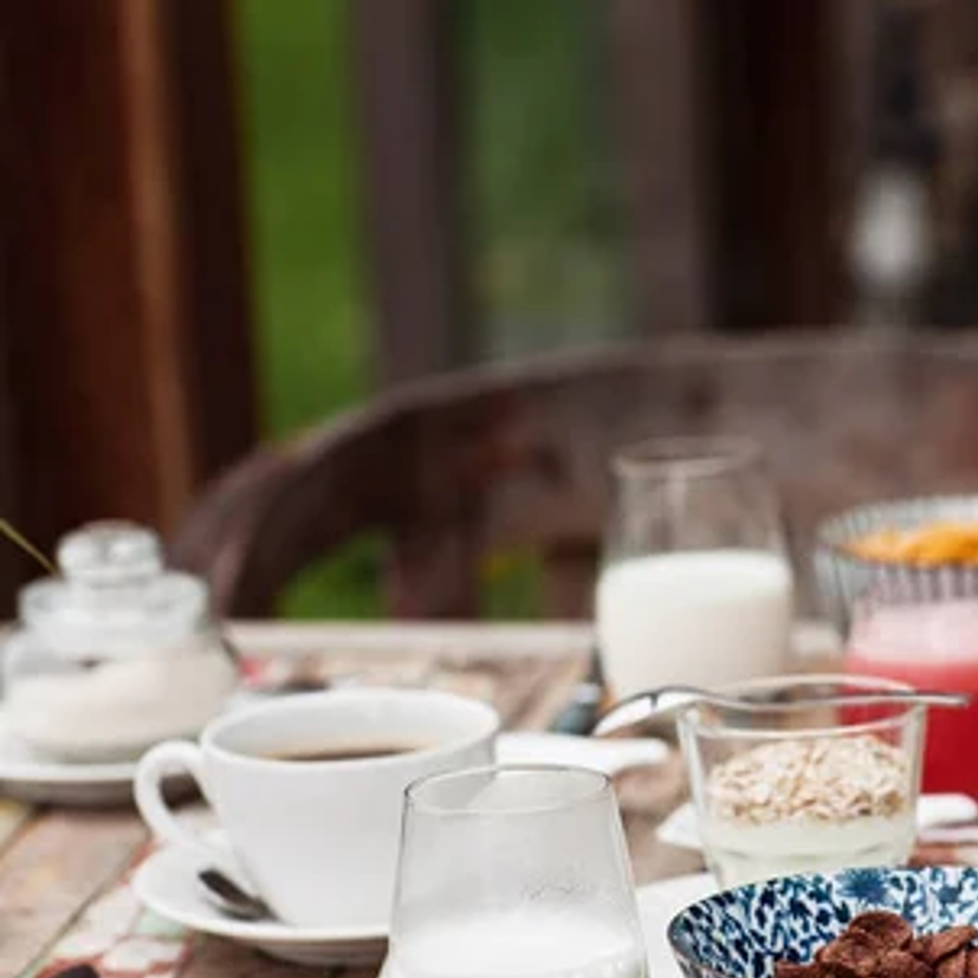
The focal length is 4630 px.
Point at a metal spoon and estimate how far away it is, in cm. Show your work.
Position in the image: (756, 701)
Edges: (600, 717), (969, 694)
Size in the image = sqrt((969 - 600)^2 + (717 - 694)^2) = 370 px
Physical size: about 12.6 cm
Depth = focal length * physical size / size in the image = 4630 * 12.6 / 370 = 157.7 cm
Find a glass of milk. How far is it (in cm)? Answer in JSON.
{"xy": [516, 969], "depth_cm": 134.9}
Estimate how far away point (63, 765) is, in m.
1.793
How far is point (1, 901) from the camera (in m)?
1.654
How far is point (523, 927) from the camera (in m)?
1.364
